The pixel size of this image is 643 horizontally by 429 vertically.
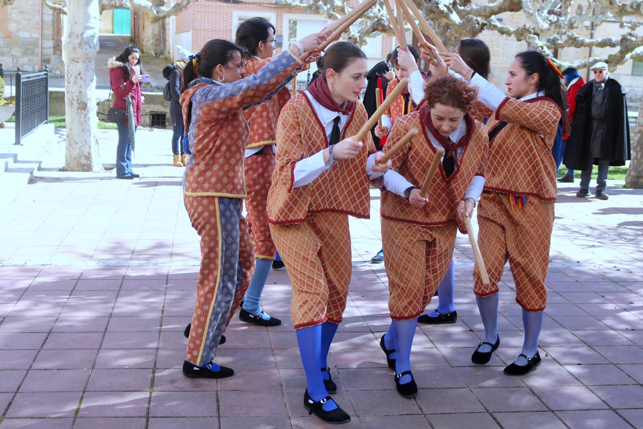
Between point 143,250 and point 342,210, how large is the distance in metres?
3.45

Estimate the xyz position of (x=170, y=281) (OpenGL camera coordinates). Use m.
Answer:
(-1.17, -0.52, -5.70)

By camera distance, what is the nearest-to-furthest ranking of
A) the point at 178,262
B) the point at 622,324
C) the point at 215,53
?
the point at 215,53
the point at 622,324
the point at 178,262

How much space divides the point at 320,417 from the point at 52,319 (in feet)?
6.98

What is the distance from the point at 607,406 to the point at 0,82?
13.8 metres

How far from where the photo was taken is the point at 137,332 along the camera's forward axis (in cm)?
458

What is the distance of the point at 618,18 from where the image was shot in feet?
61.9

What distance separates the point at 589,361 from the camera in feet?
14.6

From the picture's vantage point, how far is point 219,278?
3.86m

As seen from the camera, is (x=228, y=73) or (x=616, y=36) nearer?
(x=228, y=73)

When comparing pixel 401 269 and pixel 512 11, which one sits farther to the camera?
pixel 512 11

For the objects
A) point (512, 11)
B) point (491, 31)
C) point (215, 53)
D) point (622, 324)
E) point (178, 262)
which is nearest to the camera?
point (215, 53)

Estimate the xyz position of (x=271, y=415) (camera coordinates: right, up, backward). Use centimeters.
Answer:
(-24, -98, -357)

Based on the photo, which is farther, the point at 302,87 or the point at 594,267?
the point at 302,87

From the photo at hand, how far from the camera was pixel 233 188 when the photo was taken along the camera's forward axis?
3.80 meters

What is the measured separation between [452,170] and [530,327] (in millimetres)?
1104

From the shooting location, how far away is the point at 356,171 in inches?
143

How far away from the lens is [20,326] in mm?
4593

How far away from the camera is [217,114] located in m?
3.63

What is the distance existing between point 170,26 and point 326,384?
1259 inches

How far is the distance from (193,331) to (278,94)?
1805 mm

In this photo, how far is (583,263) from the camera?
6821mm

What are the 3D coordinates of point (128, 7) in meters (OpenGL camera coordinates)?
(-4.43, 4.73, -16.83)
